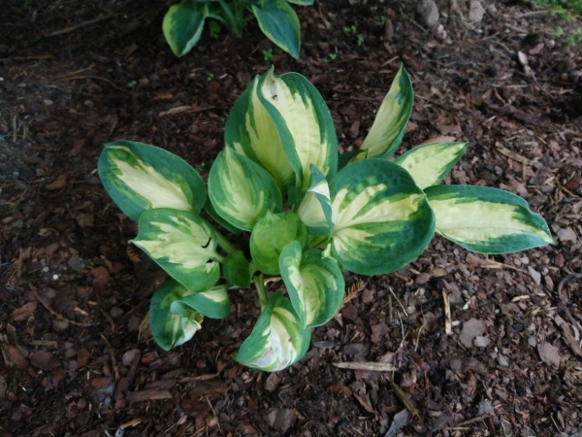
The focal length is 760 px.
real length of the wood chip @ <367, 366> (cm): 6.3
